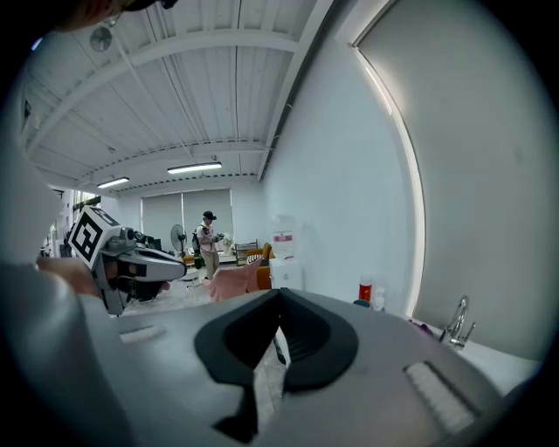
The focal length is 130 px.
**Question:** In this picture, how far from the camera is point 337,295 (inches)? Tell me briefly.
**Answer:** The distance between the lens and point 337,295 is 34.1 inches.

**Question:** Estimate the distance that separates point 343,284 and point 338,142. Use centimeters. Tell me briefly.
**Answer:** distance from point 343,284 to point 338,142 is roughly 95.8 centimeters

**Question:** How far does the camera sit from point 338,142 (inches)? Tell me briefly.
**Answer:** Point 338,142 appears at a camera distance of 30.0 inches.

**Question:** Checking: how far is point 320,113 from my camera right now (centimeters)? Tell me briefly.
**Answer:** The distance from the camera to point 320,113 is 87.6 centimeters.

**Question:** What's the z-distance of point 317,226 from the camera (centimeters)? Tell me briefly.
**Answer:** Along the camera's viewing axis, point 317,226 is 112.9 centimeters out.

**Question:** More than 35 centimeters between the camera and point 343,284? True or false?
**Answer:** true

